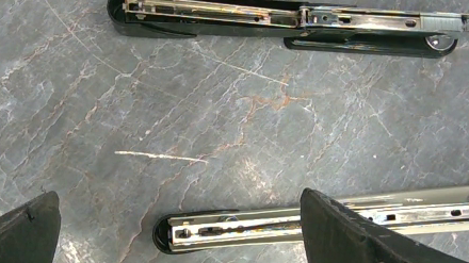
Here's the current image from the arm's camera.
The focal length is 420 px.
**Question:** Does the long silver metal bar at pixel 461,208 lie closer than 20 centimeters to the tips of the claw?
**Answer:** No.

